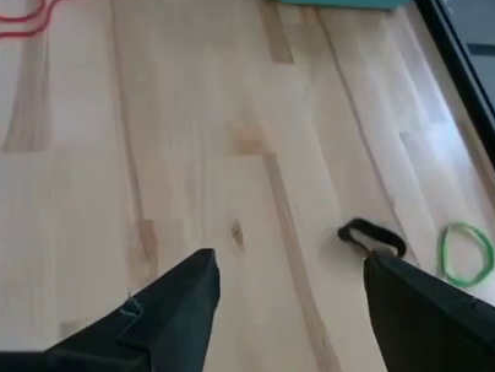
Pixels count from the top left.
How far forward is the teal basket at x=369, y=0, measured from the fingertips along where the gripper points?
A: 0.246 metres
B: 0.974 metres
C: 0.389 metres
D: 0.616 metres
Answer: C
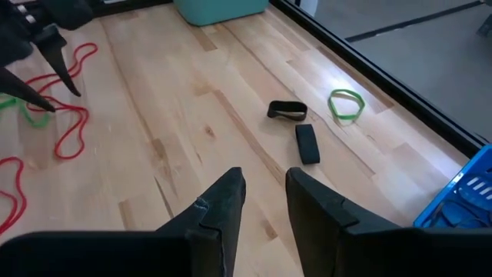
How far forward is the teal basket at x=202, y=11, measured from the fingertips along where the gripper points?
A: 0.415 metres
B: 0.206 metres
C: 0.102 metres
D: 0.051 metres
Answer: A
